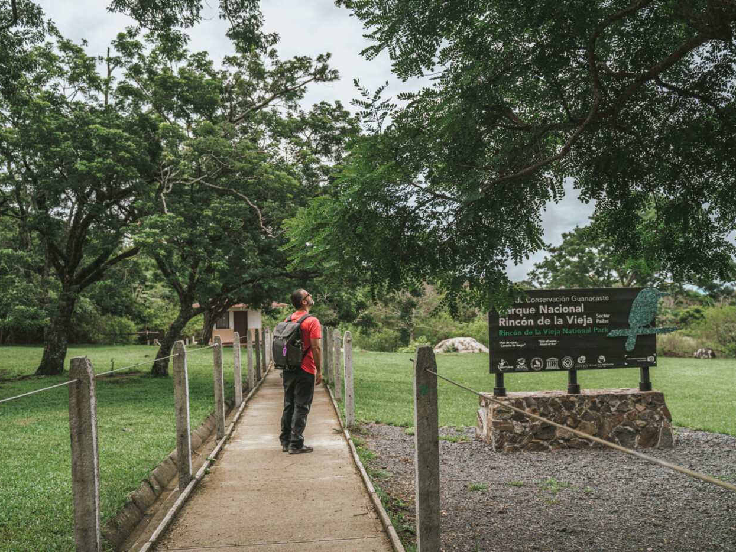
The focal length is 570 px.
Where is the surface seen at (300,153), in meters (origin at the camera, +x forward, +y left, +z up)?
(17.21, 2.03, 3.66)

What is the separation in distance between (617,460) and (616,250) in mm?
3425

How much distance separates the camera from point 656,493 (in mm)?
6337

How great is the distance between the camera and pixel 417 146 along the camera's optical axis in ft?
14.7

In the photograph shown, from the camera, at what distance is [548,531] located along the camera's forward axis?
204 inches

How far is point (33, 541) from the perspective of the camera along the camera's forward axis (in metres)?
4.47

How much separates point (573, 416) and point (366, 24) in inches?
265

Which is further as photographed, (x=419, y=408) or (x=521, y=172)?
(x=521, y=172)

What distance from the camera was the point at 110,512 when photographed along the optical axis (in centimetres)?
498

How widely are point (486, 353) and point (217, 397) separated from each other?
27.8 metres

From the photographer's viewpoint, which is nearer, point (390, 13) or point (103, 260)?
point (390, 13)

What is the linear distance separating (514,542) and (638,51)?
4.48 meters

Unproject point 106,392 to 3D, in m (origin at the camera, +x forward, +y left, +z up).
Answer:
(15.35, 6.94, -3.09)

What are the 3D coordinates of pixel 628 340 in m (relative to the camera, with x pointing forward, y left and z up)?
(9.24, -4.24, -1.05)

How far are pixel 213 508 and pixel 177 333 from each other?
13361 millimetres

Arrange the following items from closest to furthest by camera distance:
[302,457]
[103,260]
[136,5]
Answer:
[302,457], [136,5], [103,260]

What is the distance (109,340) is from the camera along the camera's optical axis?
4298cm

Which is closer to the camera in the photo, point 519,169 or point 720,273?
point 519,169

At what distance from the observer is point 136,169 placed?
49.6 feet

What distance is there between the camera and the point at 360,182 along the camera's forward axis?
4392mm

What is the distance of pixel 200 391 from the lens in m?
15.2

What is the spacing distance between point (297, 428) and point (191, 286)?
397 inches

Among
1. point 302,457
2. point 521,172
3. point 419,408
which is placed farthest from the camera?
point 302,457
